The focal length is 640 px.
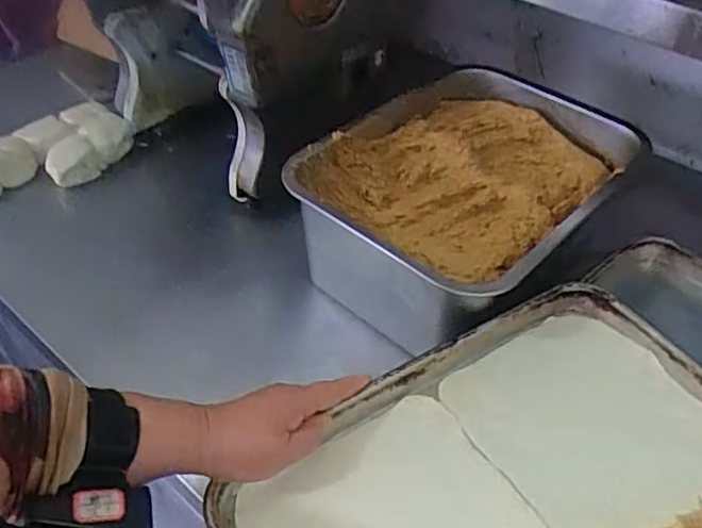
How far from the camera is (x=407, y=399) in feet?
1.770

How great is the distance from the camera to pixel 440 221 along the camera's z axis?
69.7 cm

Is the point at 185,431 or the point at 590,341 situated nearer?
the point at 185,431

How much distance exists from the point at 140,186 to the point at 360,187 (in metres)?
0.336

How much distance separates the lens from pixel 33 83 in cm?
106.2

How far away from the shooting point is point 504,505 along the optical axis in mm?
474

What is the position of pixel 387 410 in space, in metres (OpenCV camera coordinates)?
(0.030, 0.121, 0.532)

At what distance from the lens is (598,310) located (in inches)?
23.88

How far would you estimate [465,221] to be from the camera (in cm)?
69.3

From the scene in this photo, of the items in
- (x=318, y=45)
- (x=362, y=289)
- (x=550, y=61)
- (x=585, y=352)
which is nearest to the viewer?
(x=585, y=352)

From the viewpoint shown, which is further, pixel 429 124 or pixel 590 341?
pixel 429 124

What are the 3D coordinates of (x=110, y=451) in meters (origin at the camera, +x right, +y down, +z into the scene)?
(-0.152, 0.118, 0.407)

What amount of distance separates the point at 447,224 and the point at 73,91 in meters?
0.666

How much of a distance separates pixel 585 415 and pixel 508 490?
0.102 m

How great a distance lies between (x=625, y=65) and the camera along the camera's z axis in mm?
928

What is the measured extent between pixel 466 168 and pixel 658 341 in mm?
270

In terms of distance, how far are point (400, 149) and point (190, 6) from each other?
26.5 centimetres

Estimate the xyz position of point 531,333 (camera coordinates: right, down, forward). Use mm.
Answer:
(168, 65, 603)

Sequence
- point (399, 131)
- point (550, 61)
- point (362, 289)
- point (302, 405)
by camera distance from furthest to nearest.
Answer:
point (550, 61), point (399, 131), point (362, 289), point (302, 405)

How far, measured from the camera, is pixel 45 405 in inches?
15.34

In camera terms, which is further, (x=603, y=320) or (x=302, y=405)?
(x=603, y=320)

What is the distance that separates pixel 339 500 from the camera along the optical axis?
1.553 ft

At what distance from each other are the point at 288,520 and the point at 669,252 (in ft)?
1.636
